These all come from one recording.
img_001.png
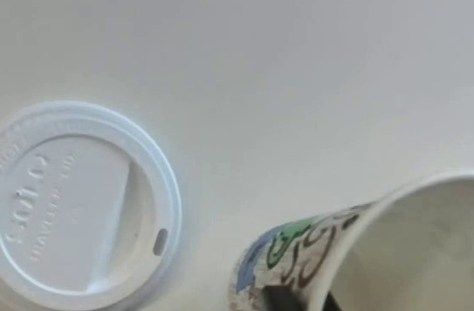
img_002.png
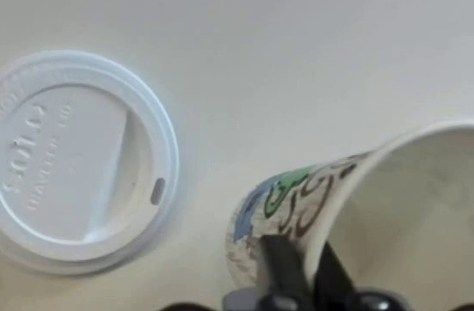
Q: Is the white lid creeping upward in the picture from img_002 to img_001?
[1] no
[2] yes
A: 1
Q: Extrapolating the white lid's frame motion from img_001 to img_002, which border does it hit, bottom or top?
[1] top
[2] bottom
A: 1
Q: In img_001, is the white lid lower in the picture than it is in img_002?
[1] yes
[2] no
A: 1
